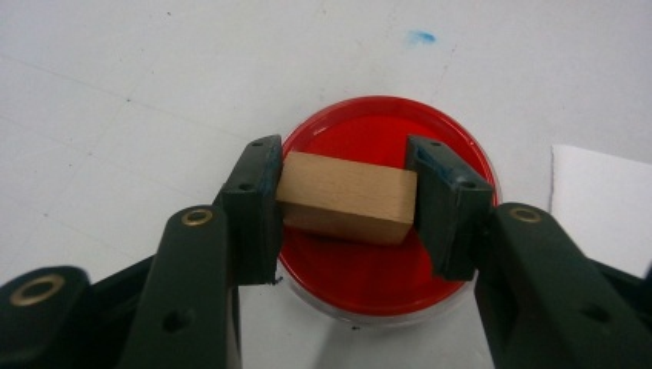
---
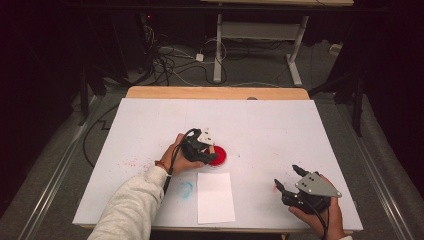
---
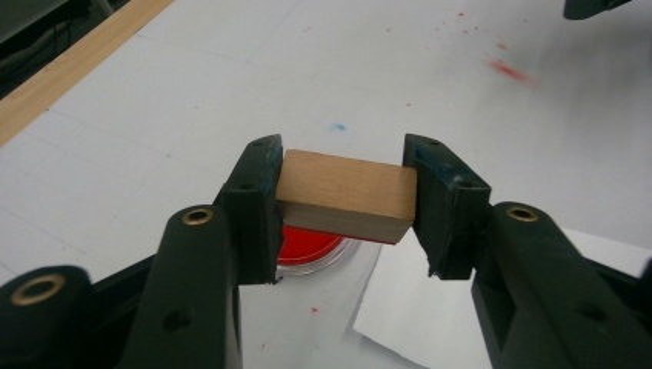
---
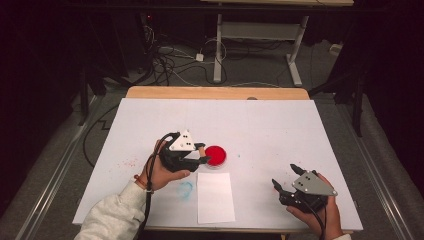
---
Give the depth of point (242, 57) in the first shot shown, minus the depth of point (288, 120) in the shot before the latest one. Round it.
-12 centimeters
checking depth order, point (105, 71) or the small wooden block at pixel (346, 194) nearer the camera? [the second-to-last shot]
the small wooden block at pixel (346, 194)
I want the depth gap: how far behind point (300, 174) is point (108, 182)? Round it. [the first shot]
approximately 6 centimeters
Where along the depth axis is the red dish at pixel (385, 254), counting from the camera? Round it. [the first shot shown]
approximately 10 centimeters
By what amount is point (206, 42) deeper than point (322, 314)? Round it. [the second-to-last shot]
approximately 16 centimeters
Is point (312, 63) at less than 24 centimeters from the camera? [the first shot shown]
yes
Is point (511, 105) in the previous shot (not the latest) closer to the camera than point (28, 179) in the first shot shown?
no
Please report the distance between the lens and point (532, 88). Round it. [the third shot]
approximately 26 centimeters
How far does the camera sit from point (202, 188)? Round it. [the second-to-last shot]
approximately 25 centimeters
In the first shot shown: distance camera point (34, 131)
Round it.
approximately 15 centimeters
